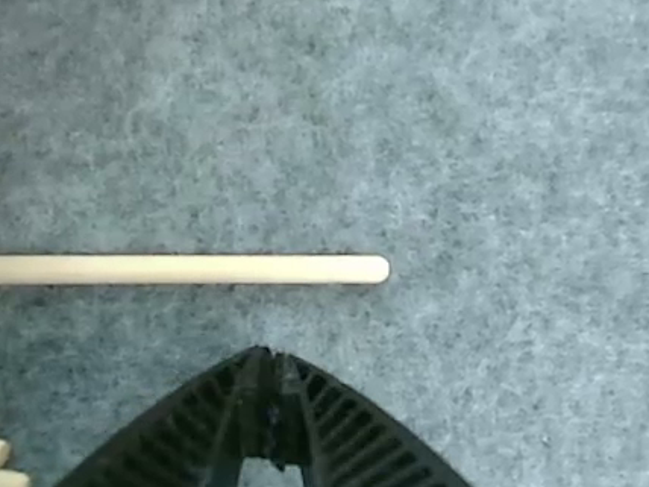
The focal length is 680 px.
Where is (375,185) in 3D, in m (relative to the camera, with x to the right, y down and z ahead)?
(0.011, -0.012, 0.145)

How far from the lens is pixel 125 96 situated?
0.144m

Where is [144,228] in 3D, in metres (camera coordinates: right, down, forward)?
(-0.037, -0.003, 0.140)

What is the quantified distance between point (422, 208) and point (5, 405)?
9.2cm

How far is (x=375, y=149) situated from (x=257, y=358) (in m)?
0.054

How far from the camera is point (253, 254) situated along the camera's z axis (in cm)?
14.1

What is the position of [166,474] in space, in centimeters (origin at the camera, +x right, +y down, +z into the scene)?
(-2.1, 3.0, 9.1)

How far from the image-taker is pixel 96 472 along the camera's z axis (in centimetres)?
8.8

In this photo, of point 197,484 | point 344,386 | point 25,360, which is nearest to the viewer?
point 197,484

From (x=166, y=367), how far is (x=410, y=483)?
63 mm

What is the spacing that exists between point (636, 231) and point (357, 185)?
6.1 centimetres

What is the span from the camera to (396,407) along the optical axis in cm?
13.9

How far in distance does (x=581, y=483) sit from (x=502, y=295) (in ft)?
0.132

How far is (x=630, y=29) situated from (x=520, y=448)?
0.313ft

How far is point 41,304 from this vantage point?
0.137 metres

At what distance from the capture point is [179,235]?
0.141m

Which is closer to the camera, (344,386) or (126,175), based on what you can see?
(344,386)

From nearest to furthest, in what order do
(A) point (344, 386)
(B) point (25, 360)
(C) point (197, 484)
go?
(C) point (197, 484)
(A) point (344, 386)
(B) point (25, 360)

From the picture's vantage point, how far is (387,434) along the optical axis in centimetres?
10.1

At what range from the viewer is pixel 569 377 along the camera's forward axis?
14.2cm

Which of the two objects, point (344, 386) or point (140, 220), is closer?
point (344, 386)

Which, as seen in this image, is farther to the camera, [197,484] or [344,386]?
[344,386]

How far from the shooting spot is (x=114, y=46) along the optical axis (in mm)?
146
